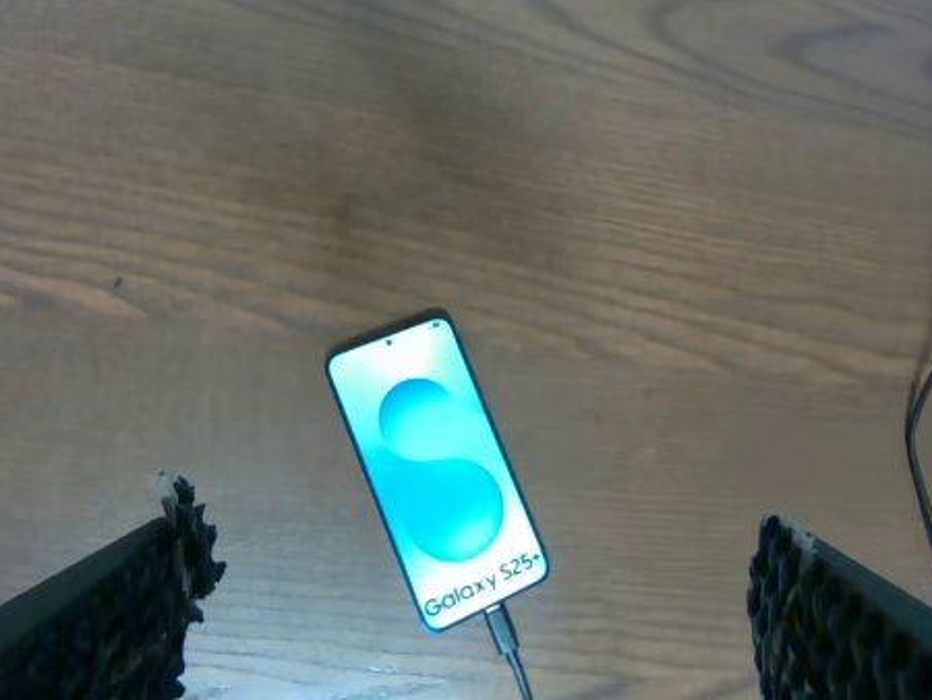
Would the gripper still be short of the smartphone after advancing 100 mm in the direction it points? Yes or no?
Yes
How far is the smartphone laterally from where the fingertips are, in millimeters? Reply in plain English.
19 mm to the left, roughly.
